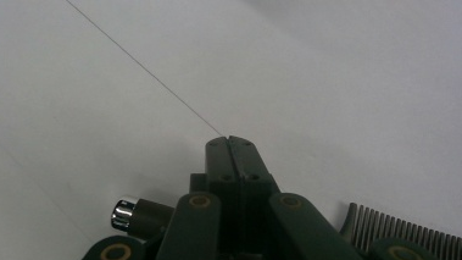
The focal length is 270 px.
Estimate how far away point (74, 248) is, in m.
0.148
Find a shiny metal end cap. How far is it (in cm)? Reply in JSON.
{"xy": [124, 206], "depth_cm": 12.8}
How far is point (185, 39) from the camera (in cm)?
15.7
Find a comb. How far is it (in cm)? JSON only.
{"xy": [369, 226], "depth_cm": 13.2}
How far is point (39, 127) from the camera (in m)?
0.158
